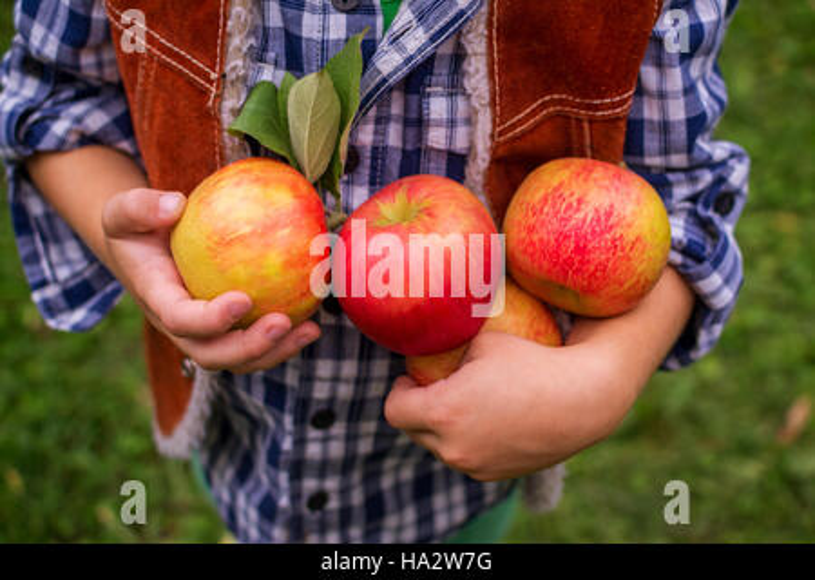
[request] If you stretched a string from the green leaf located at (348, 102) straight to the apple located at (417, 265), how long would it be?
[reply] 7.7 centimeters
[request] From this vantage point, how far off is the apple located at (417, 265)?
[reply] 49.1 centimeters
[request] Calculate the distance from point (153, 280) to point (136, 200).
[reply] 3.7 centimeters
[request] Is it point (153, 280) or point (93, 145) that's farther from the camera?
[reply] Point (93, 145)
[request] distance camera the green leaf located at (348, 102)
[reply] 49.1 centimeters
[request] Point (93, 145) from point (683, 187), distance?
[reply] 30.8 centimeters
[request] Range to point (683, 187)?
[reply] 56.7 centimeters
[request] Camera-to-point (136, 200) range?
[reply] 49.3 centimeters
